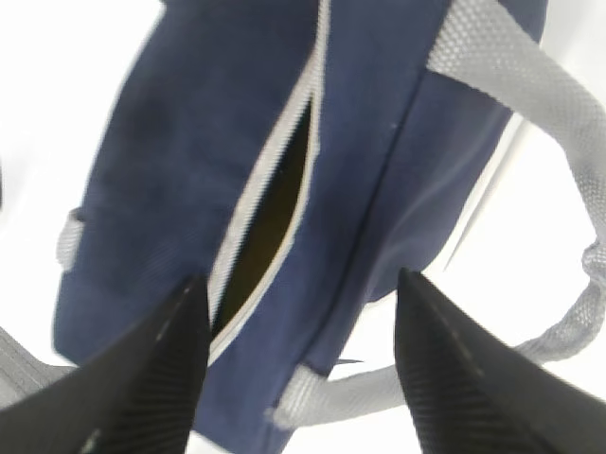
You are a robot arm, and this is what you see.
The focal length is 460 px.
Operator: How much further from the lens than pixel (533, 312) is pixel (80, 50)? Report lengths in mm. Reply in plain English.
Robot: Just about 167 mm.
Operator: From the camera, how far is pixel (484, 427)? Report lengths in mm. Reply in plain English.
Robot: 68 mm, roughly.
Operator: Camera distance of pixel (559, 310)? Report lengths in mm. Reply in plain English.
Robot: Estimated at 296 mm.
